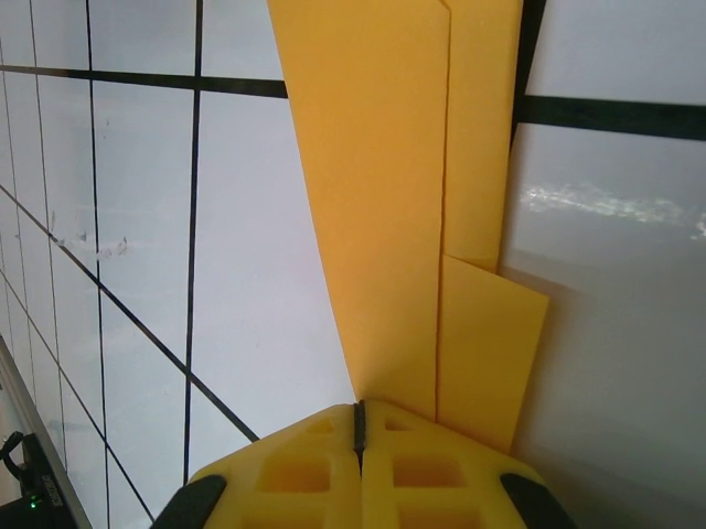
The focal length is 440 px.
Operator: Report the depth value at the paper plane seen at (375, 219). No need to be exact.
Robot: I'd say 3 inches.
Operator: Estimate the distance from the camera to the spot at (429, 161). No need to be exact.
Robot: The depth is 3 inches.
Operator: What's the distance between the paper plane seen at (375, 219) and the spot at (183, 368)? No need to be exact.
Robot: Around 5 inches.
